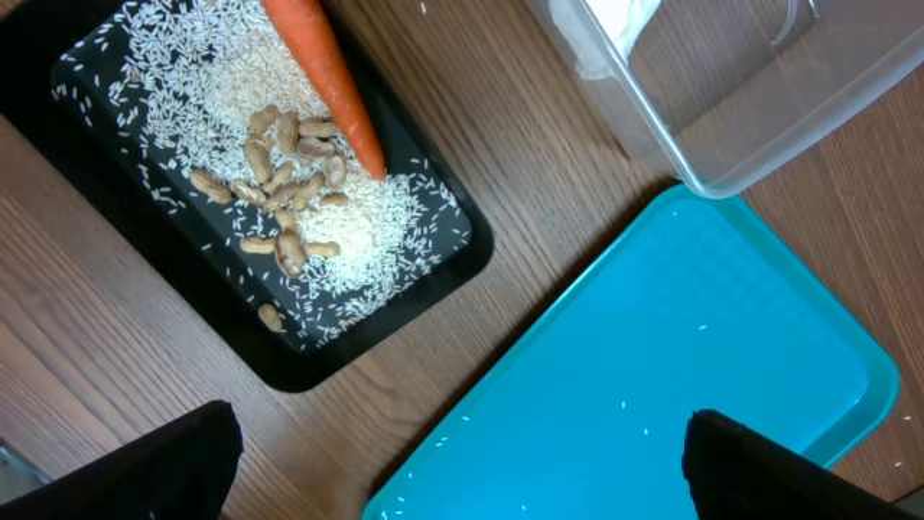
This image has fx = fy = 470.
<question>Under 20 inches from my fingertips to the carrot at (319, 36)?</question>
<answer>yep</answer>
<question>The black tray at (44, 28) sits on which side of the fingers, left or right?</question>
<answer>left</answer>
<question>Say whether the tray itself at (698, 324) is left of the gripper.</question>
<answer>nope</answer>
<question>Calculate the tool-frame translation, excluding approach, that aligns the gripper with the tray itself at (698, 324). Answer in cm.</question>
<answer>19.2 centimeters right, then 14.2 centimeters down</answer>
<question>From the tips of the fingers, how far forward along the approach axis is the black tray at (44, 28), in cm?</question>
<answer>~23.4 centimeters</answer>
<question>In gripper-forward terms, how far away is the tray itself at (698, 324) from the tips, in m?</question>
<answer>~0.249 meters</answer>
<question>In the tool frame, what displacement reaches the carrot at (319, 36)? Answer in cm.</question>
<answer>8.5 centimeters left, then 7.0 centimeters up, then 23.5 centimeters forward</answer>
